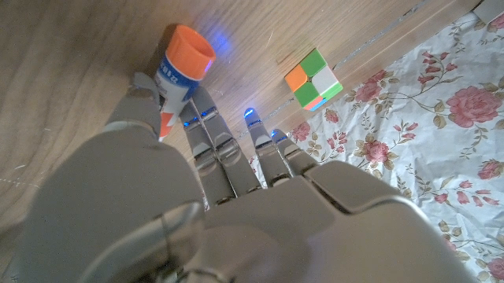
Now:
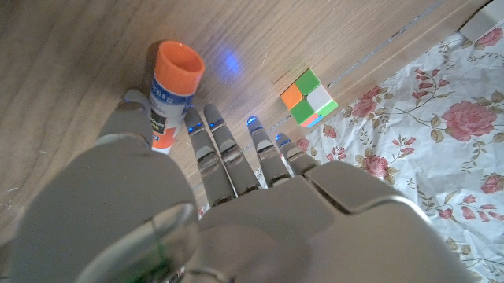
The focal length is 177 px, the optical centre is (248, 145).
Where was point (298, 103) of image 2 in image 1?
[302, 85]
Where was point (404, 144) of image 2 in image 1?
[406, 129]
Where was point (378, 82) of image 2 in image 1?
[384, 65]
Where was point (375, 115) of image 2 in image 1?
[378, 100]
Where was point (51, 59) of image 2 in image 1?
[52, 31]
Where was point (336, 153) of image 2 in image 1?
[337, 138]
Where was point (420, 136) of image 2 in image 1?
[423, 122]
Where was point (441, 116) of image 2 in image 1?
[445, 102]
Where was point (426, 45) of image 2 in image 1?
[437, 26]
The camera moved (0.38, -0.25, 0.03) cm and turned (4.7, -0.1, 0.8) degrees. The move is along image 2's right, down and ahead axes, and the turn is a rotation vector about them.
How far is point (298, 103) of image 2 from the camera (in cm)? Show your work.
Match in image 1: (302, 85)
Lens distortion: small
Without the rotation = (302, 85) rotated by (-4.7, 0.1, -0.8) degrees = (300, 100)
Disparity in y = 100 - 103 = -3 px, too small to triangulate
Estimated depth ~ 23.1 cm
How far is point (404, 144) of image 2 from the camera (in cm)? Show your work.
Match in image 1: (406, 129)
Lens distortion: small
Without the rotation = (406, 129) rotated by (-4.7, 0.1, -0.8) degrees = (406, 141)
Disparity in y = 141 - 144 = -3 px, too small to triangulate
Estimated depth ~ 44.3 cm
